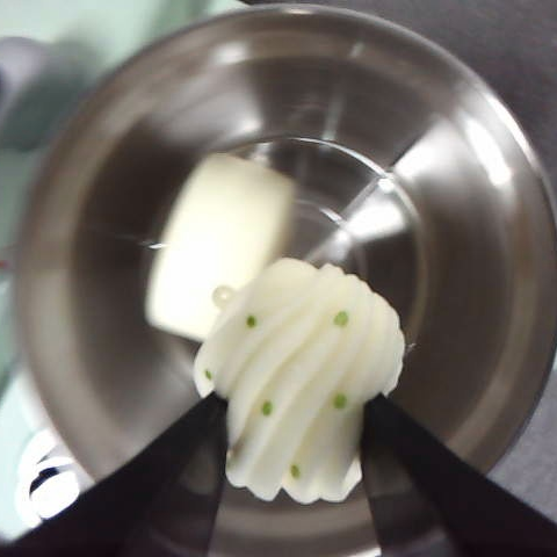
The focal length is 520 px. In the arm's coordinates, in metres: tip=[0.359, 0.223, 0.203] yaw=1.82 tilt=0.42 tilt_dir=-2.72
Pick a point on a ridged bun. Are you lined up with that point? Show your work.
Ridged bun: pixel (299, 396)
Spot straight below the gripper: (295, 402)
Error right in the image ~ 0.002 m
Error up in the image ~ 0.005 m
Image right, in the arm's axes = (cos(yaw), sin(yaw)) = (cos(1.82), sin(1.82)) = (-0.247, 0.969)
Image up, in the arm's axes = (-sin(yaw), cos(yaw)) = (-0.969, -0.247)
Move = error right * image right + error up * image up = 0.002 * (-0.247, 0.969) + 0.005 * (-0.969, -0.247) = (-0.005, 0.001) m
Target = tip + move = (0.359, 0.223) + (-0.005, 0.001) = (0.354, 0.224) m
Distance to move = sqrt((-0.005)**2 + 0.001**2) = 0.005 m
Lined up (within 0.02 m)? 0.005 < 0.02, so yes
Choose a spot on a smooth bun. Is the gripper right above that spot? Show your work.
Smooth bun: pixel (218, 244)
Spot straight below the gripper: (295, 402)
Error right in the image ~ -0.027 m
Error up in the image ~ 0.041 m
Image right, in the arm's axes = (cos(yaw), sin(yaw)) = (cos(1.82), sin(1.82)) = (-0.247, 0.969)
Image up, in the arm's axes = (-sin(yaw), cos(yaw)) = (-0.969, -0.247)
Move = error right * image right + error up * image up = -0.027 * (-0.247, 0.969) + 0.041 * (-0.969, -0.247) = (-0.033, -0.036) m
Target = tip + move = (0.359, 0.223) + (-0.033, -0.036) = (0.326, 0.187) m
Distance to move = sqrt((-0.033)**2 + (-0.036)**2) = 0.049 m
Lined up (within 0.02 m)? 0.049 >= 0.02, so no
